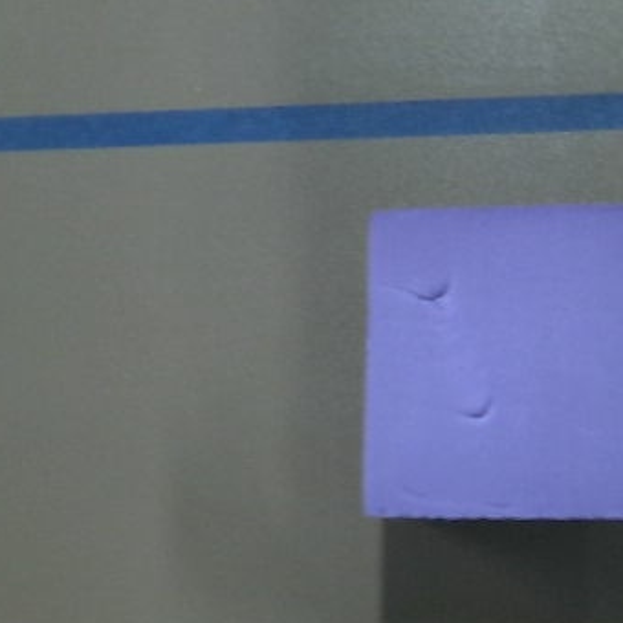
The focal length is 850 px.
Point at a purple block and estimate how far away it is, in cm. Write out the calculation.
Pixel: (530, 378)
Edge pixels: (529, 207), (529, 517)
Apparent size = 517 - 207 = 310 px
Real size ≈ 6.0 cm
Distance = focal length × real size / apparent size = 850 × 6.0 / 310 = 16.5 cm
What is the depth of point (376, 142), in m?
0.231
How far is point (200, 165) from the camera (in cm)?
23.5
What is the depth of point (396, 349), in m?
0.163
